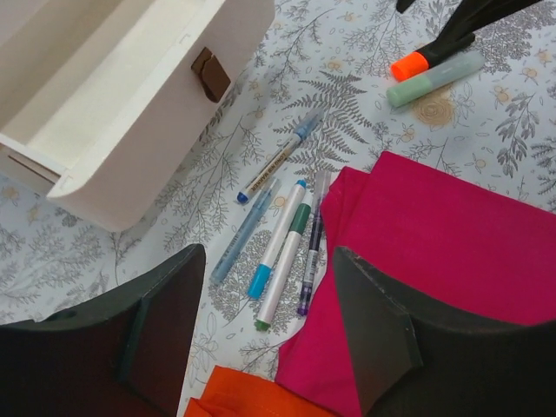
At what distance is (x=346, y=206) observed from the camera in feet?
1.055

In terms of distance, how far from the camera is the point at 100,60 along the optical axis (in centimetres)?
31.8

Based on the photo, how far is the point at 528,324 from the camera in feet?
0.887

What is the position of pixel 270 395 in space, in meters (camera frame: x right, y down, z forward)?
(0.000, 0.141, 0.260)

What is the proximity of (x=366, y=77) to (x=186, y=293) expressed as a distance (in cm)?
35.3

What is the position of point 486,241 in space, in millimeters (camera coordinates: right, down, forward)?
(190, 27, 296)

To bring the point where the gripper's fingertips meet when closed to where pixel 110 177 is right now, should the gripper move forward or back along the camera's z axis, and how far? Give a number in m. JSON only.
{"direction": "forward", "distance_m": 0.067}

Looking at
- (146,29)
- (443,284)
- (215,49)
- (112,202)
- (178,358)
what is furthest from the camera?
(146,29)

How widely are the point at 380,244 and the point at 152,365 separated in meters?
0.249

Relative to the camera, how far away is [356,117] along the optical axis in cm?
37.1

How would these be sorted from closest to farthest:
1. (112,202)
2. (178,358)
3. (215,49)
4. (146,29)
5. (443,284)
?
(178,358) → (112,202) → (215,49) → (443,284) → (146,29)

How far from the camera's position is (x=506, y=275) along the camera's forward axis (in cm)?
28.4

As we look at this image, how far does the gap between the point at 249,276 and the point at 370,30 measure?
329 millimetres

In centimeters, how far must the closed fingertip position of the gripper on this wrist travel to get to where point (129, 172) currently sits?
13.3

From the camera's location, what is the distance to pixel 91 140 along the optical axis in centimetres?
28.4

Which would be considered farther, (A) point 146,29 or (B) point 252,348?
(A) point 146,29

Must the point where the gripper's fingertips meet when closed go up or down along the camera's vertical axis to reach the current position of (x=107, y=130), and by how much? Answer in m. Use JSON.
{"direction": "up", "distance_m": 0.068}

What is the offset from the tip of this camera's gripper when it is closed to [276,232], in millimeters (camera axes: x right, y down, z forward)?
(7, 2, 174)

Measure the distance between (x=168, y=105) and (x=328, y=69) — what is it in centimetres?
23.2

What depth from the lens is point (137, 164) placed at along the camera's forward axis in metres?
0.235

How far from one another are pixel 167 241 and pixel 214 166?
93 mm

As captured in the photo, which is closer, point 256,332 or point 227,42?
point 227,42

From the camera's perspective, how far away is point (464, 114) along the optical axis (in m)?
0.362

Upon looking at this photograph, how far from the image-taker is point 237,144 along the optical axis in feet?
1.219

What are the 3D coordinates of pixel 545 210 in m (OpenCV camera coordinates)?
(0.259, -0.001, 0.318)

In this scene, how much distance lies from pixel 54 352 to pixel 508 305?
1.062 feet

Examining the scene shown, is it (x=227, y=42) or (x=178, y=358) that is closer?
(x=178, y=358)
